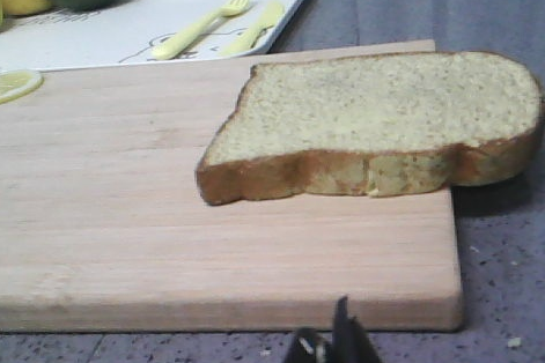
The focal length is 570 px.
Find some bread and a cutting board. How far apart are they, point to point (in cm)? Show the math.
Bread: at (398, 123), depth ≈ 24.3 cm
Cutting board: at (85, 231), depth ≈ 23.5 cm
Offset across the image ≈ 13.8 cm
Depth offset = 24.3 - 23.5 = 0.8 cm
Total distance = √(offset across the image² + depth offset²) = √(13.8² + 0.8²) = 13.8 cm
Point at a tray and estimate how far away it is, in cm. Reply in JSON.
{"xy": [118, 35], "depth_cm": 53.1}
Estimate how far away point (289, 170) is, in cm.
23.4
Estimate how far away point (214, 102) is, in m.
0.333
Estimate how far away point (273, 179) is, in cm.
23.4
